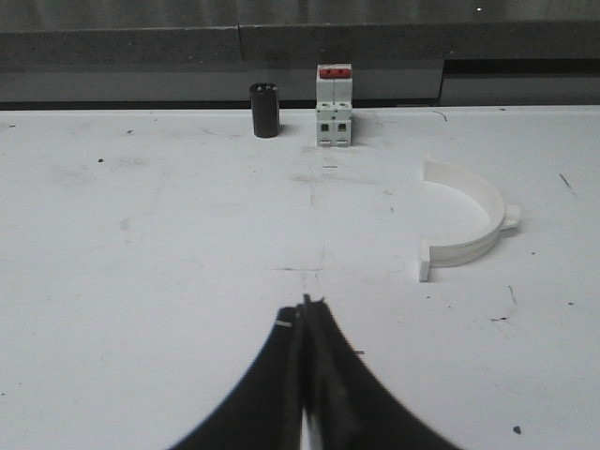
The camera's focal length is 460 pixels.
Input: The black cylinder at pixel 264,109 — depth? No need to be exact. Don't use digits.
Output: forty-eight centimetres
Input: closer one? the surface at 389,16 / the table at pixel 169,243
Output: the table at pixel 169,243
Input: Relative to the camera, is the surface at 339,212 nearer than the breaker at pixel 335,106? (Y/N)
Output: Y
Input: Which sits closer to the camera, the surface at 498,205 or the surface at 29,343, in this frame?
Output: the surface at 29,343
Input: How far from the camera would you say the surface at 532,367 is? No need to be exact. Don't use digits.
Output: twenty-six centimetres
Input: how far away is the breaker at pixel 335,106 from the surface at 498,205
No need to be exact. Don't use digits.
Output: eighteen centimetres
